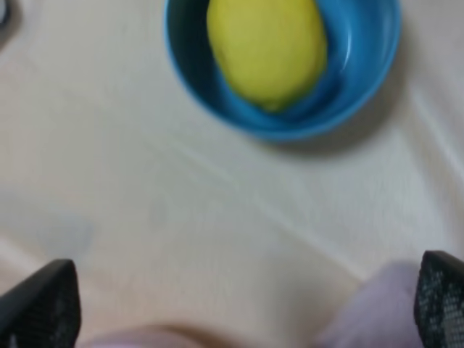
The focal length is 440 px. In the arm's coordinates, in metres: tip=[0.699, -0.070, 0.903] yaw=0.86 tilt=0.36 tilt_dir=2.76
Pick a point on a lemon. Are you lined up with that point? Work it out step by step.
Lemon: at (268, 43)
Spot straight below the gripper: (259, 208)
Offset right in the image ~ 0.005 m
Offset up in the image ~ 0.086 m
Image right, in the arm's axes = (cos(yaw), sin(yaw)) = (cos(0.86), sin(0.86)) = (0.652, 0.758)
Image up, in the arm's axes = (-sin(yaw), cos(yaw)) = (-0.758, 0.652)
Move = offset right * image right + offset up * image up = 0.005 * (0.652, 0.758) + 0.086 * (-0.758, 0.652) = (-0.062, 0.060) m
New position = tip + move = (0.699, -0.070) + (-0.062, 0.060) = (0.637, -0.010) m
Distance to move = sqrt((-0.062)**2 + 0.060**2) = 0.086 m
Lined up (within 0.02 m)? 0.086 >= 0.02, so no
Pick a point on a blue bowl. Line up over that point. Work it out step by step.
Blue bowl: at (363, 28)
Spot straight below the gripper: (259, 208)
Offset right in the image ~ 0.057 m
Offset up in the image ~ 0.103 m
Image right, in the arm's axes = (cos(yaw), sin(yaw)) = (cos(0.86), sin(0.86)) = (0.652, 0.758)
Image up, in the arm's axes = (-sin(yaw), cos(yaw)) = (-0.758, 0.652)
Move = offset right * image right + offset up * image up = 0.057 * (0.652, 0.758) + 0.103 * (-0.758, 0.652) = (-0.041, 0.110) m
New position = tip + move = (0.699, -0.070) + (-0.041, 0.110) = (0.658, 0.040) m
Distance to move = sqrt((-0.041)**2 + 0.110**2) = 0.117 m
Already lined up (within 0.02 m)? 0.117 >= 0.02, so no
